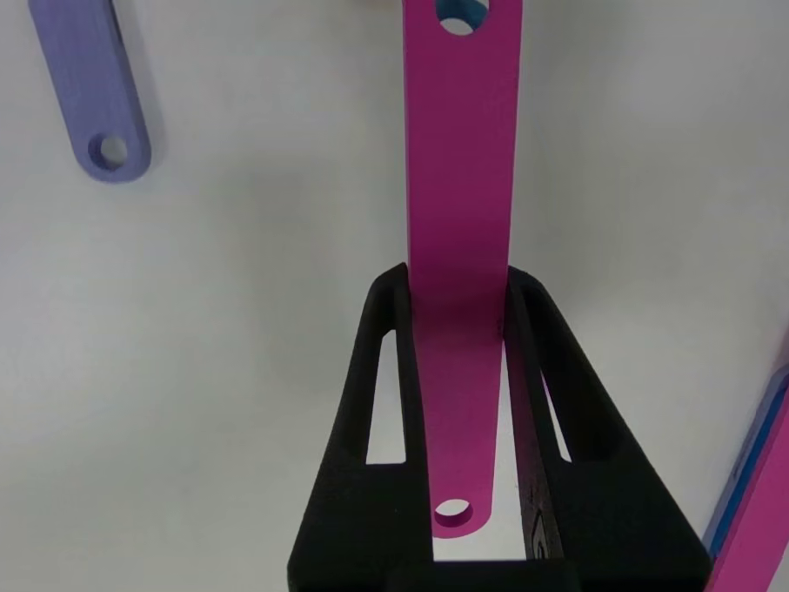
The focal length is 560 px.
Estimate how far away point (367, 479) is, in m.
0.077
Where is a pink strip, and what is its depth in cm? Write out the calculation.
Location: (462, 173)
Edges: (409, 269), (507, 269)
Size in pixels = 507 - 409 = 98 px
True size ~ 2.0 cm
Distance from the camera = focal length * true size / size in pixels = 560 * 2.0 / 98 = 11.4 cm
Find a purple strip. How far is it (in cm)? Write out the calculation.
Location: (94, 88)
Edges: (57, 97), (132, 75)
Size in pixels = sqrt((132 - 57)**2 + (97 - 75)**2) = 78 px
True size ~ 2.0 cm
Distance from the camera = focal length * true size / size in pixels = 560 * 2.0 / 78 = 14.4 cm
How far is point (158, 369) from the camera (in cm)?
17.3
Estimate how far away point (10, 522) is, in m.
0.184
